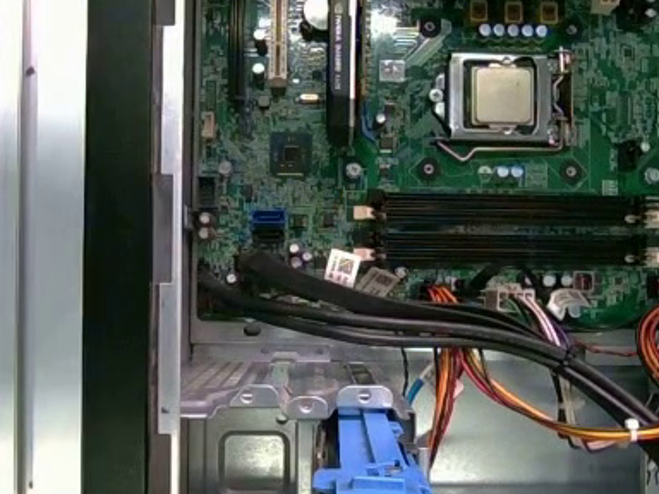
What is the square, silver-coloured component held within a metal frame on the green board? It is a computer processor seated in its socket.
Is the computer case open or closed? The computer case is open, leaving its interior exposed.
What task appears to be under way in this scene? Disassembling or servicing a desktop computer.
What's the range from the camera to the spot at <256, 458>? Depth: 35.7 cm.
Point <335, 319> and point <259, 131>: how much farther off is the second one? Point <259, 131> is farther by 7.3 cm.
